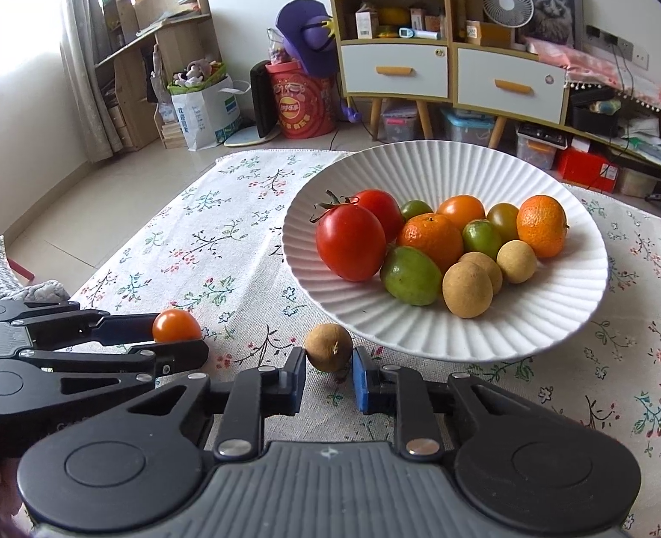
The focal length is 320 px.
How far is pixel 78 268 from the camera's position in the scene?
859mm

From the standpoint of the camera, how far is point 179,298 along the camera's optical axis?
220 millimetres

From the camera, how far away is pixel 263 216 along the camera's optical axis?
0.913 ft

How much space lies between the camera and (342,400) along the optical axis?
0.152 meters

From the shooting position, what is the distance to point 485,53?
0.711 m

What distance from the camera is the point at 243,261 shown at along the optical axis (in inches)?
9.39

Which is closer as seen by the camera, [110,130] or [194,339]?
[194,339]

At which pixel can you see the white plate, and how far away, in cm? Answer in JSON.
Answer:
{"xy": [543, 331], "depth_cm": 11.7}

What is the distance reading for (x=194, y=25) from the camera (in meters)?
1.176

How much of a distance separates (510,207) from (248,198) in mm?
236

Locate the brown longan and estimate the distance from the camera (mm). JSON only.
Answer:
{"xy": [329, 347], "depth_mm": 132}

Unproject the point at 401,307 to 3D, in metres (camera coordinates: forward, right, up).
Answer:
(0.157, 0.036, -0.019)

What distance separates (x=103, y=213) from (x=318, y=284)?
1.411 m

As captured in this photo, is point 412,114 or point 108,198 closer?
point 412,114

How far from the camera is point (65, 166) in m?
1.479

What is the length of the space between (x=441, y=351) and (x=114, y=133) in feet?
7.309

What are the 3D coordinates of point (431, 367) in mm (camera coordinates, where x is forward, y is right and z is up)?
(154, 53, -51)

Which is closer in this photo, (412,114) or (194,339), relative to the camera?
(194,339)

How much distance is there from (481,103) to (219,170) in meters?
0.878
